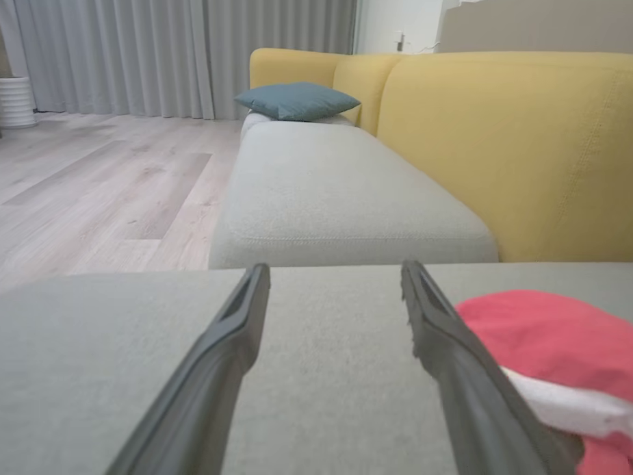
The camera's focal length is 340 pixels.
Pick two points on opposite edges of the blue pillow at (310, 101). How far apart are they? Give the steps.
True size ≈ 62.8 cm
Opposite edges: (237, 101), (359, 101)
Apparent size = 359 - 237 = 122 px
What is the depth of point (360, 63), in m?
1.86
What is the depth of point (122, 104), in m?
3.17
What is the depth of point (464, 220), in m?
0.68
